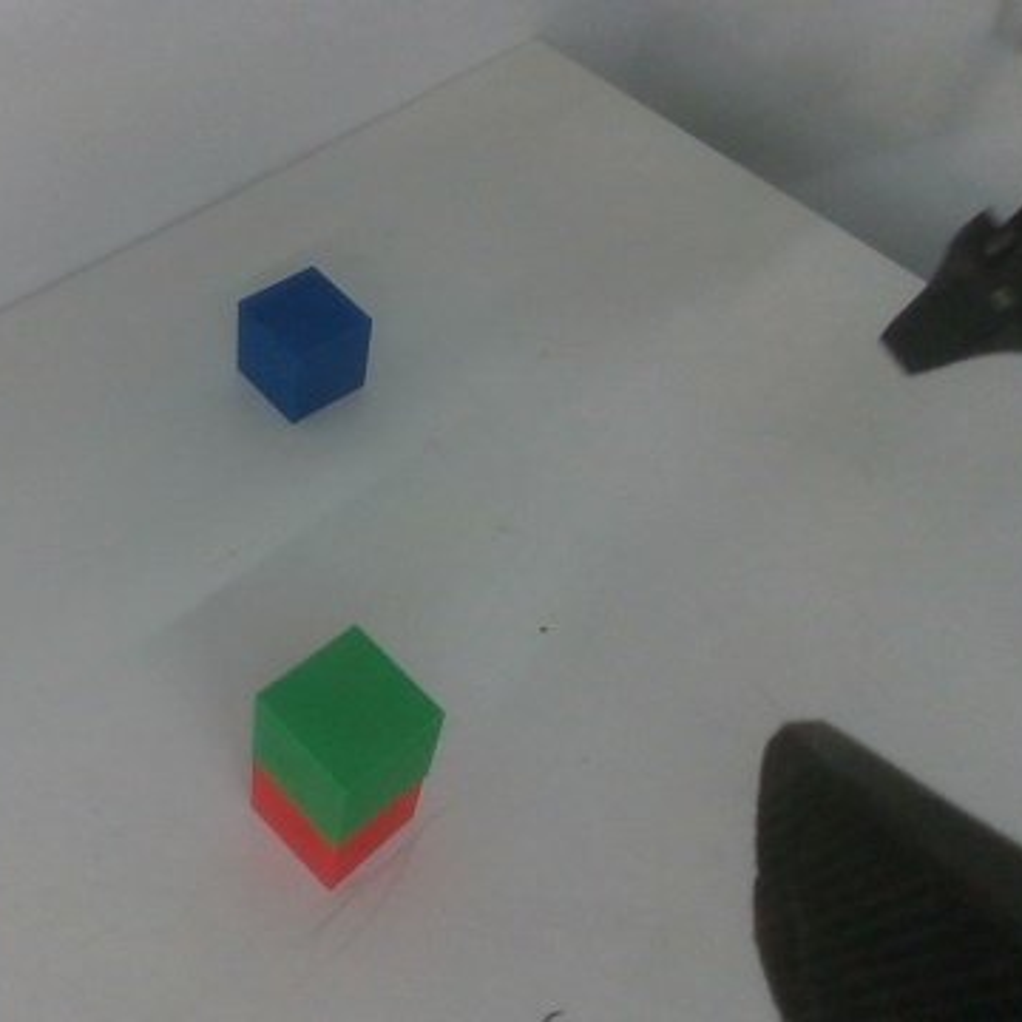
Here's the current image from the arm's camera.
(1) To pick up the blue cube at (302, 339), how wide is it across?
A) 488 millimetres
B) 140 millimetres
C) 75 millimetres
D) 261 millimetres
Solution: C) 75 millimetres
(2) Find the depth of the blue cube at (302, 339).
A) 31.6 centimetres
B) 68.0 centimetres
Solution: B) 68.0 centimetres
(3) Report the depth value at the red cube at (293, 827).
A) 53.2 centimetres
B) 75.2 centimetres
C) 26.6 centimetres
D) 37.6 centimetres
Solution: A) 53.2 centimetres
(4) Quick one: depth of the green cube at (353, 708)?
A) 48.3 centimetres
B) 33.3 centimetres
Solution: A) 48.3 centimetres
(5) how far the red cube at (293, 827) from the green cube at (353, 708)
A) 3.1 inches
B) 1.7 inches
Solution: A) 3.1 inches
